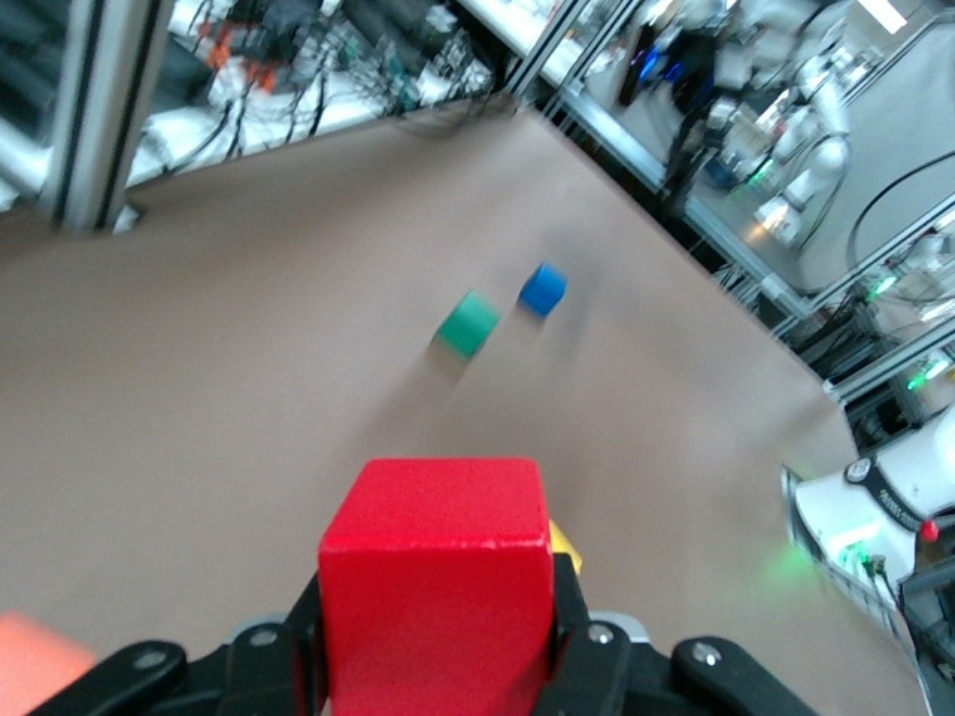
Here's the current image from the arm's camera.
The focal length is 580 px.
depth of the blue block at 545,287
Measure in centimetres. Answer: 84.7 centimeters
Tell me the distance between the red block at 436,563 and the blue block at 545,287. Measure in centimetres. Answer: 75.6 centimeters
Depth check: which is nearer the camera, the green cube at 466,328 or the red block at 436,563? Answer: the red block
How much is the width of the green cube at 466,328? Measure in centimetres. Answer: 5.1 centimeters
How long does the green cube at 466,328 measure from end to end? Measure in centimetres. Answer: 7.3 centimeters
